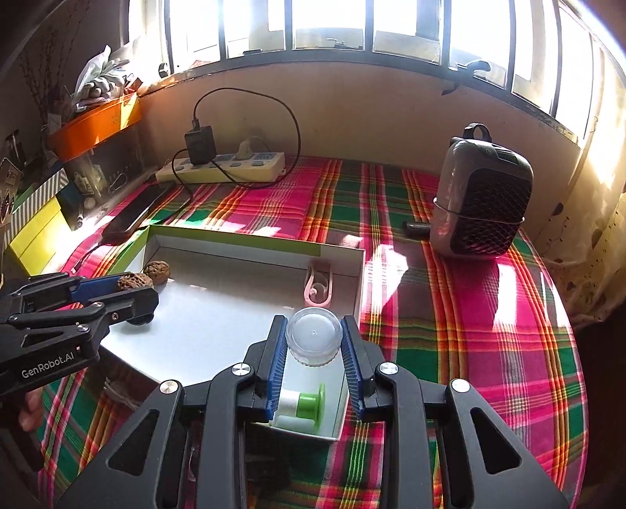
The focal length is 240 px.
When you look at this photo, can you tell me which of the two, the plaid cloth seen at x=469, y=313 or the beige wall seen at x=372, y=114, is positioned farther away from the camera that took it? the beige wall
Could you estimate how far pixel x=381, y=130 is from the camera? 37.9 cm
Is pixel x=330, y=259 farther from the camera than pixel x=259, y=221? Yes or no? no
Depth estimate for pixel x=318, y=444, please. 12.4 cm
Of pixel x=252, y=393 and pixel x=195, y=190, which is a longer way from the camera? pixel x=195, y=190
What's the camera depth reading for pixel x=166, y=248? 25.2 cm
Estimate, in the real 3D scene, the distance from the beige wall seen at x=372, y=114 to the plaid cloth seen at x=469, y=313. 35.8 cm
